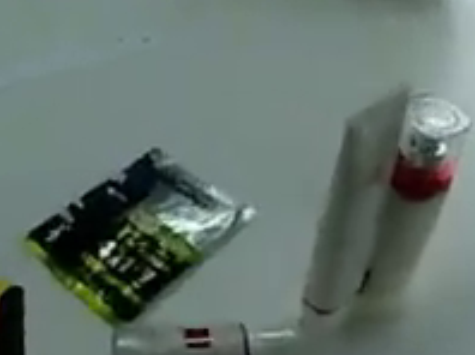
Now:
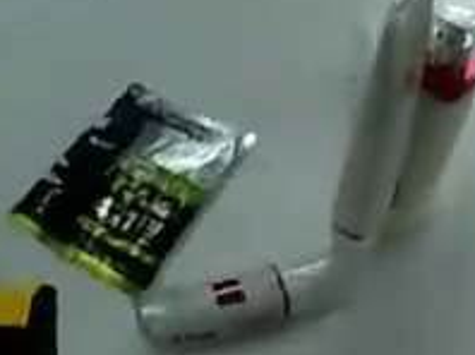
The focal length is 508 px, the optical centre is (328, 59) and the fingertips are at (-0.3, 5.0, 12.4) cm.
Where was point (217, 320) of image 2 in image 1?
out of view
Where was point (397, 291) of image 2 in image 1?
out of view
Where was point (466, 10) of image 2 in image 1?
[439, 120]
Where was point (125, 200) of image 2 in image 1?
[127, 246]
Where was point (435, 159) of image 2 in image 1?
[407, 253]
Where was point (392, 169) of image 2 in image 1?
[359, 257]
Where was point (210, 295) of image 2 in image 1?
[181, 339]
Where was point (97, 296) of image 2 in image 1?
[84, 321]
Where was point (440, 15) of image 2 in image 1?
[412, 123]
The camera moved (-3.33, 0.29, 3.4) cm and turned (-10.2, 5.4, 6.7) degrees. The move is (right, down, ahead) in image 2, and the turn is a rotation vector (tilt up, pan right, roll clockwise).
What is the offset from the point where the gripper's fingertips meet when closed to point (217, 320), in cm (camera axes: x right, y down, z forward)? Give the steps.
Match in image 1: out of view, so can't triangulate
Depth ~ 24.1 cm
Right of the camera ~ -6.0 cm
Down from the camera ~ 13.9 cm
Offset = (right, down, depth) - fingertips = (-6.0, 13.9, 24.1) - (-0.3, 5.0, 12.4) = (-5.7, 8.9, 11.7) cm
Between the fingers? no
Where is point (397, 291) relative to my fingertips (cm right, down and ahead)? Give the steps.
Match in image 1: out of view, so can't triangulate
Depth ~ 29.4 cm
Right of the camera ~ 4.3 cm
Down from the camera ~ 14.6 cm
Offset = (right, down, depth) - fingertips = (4.3, 14.6, 29.4) - (-0.3, 5.0, 12.4) = (4.6, 9.6, 17.0) cm
Between the fingers? no
